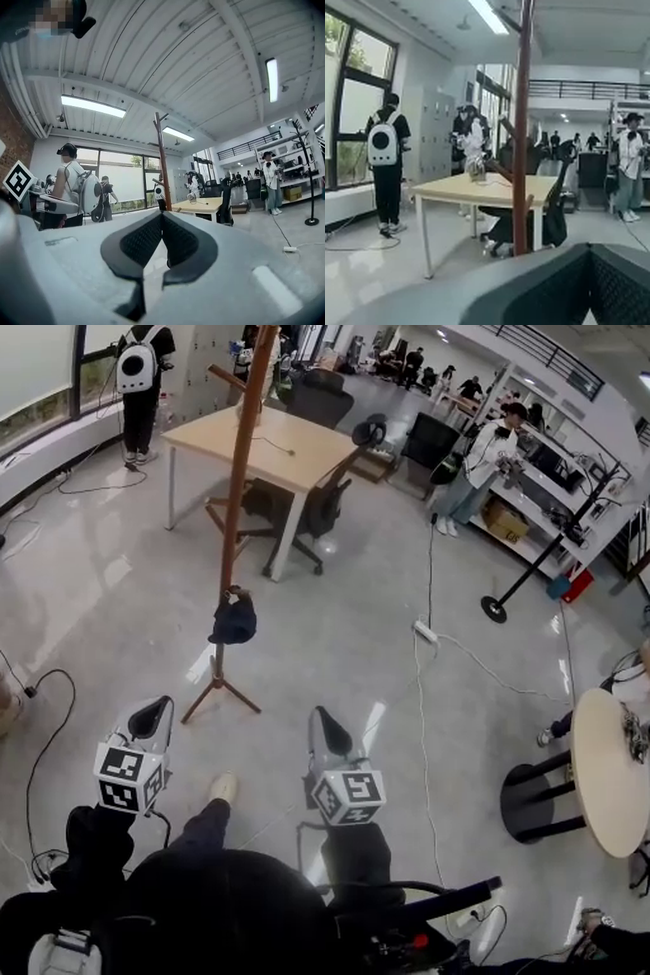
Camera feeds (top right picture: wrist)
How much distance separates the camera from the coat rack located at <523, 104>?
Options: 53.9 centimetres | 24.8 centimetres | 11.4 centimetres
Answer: 53.9 centimetres
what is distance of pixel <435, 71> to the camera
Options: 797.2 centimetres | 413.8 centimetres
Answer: 413.8 centimetres
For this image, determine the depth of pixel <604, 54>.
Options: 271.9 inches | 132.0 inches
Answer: 132.0 inches
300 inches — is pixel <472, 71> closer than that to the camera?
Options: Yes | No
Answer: Yes
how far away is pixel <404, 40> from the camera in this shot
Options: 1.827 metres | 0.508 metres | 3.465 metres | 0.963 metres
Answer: 3.465 metres
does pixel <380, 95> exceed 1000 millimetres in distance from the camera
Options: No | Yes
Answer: Yes
